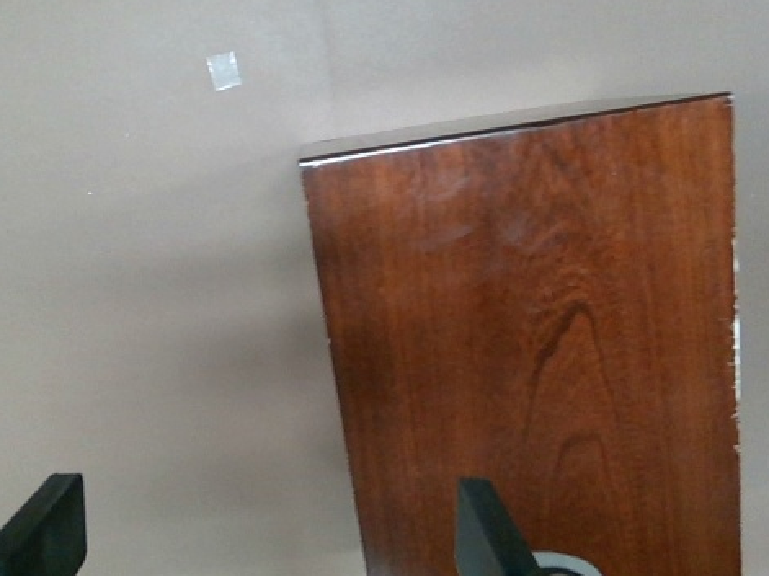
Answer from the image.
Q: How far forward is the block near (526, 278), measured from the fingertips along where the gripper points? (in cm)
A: ~22.4 cm
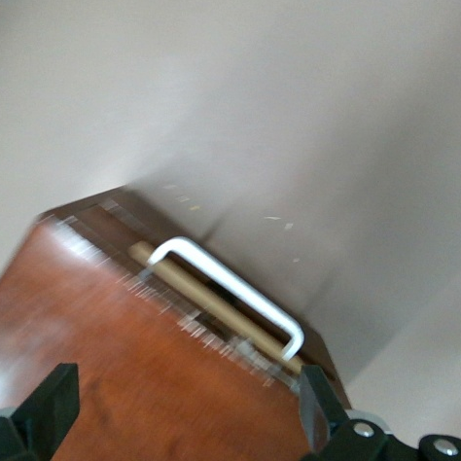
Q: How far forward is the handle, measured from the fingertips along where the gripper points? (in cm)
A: ~18.2 cm
